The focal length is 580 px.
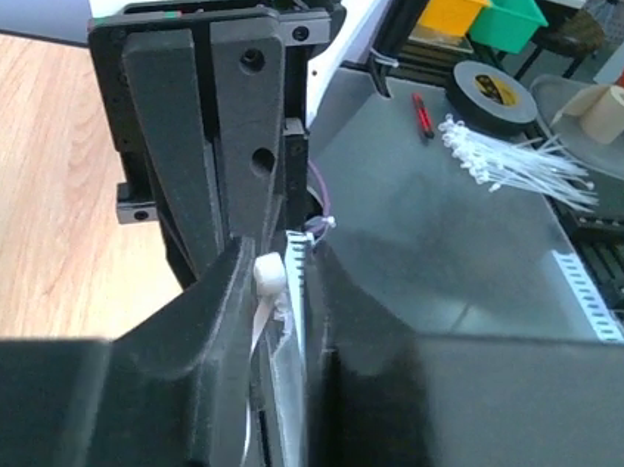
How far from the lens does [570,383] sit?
0.119 ft

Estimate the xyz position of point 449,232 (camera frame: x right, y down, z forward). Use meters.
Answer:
(0.167, -0.003, 0.720)

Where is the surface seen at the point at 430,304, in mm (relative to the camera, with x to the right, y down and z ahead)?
(125, 75, 634)

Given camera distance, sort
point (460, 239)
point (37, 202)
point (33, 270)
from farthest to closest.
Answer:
point (460, 239)
point (37, 202)
point (33, 270)

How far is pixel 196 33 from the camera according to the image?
0.574 ft

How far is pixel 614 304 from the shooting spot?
73.4cm

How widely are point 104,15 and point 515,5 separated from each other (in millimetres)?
1084

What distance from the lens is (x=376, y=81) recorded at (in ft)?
2.836

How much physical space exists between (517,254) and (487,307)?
0.370 ft

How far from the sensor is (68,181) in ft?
1.843

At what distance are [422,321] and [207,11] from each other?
0.136 metres

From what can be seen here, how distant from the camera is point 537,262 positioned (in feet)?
2.440

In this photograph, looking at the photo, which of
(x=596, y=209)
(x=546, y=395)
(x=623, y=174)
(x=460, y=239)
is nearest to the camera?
(x=546, y=395)

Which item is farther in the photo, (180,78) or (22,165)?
(22,165)

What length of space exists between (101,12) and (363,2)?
0.337 metres

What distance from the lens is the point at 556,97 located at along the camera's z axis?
1.474 meters

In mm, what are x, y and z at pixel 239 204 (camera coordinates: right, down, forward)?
(-24, -10, 190)

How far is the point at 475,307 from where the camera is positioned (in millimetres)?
659

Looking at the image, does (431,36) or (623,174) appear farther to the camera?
(623,174)

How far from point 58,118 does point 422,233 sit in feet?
1.436

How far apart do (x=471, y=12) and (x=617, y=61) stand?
2.288 meters

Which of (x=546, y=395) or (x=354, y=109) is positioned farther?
(x=354, y=109)

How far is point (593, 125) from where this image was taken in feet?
4.559
